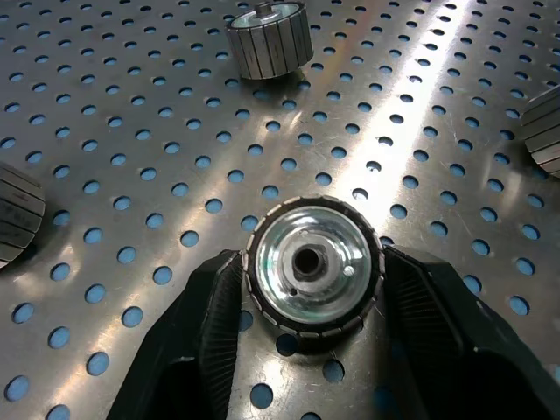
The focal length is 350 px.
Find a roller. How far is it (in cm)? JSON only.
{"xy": [314, 265], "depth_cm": 10.1}
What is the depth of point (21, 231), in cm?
10.7
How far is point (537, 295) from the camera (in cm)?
11.0
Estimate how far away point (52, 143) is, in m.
0.139
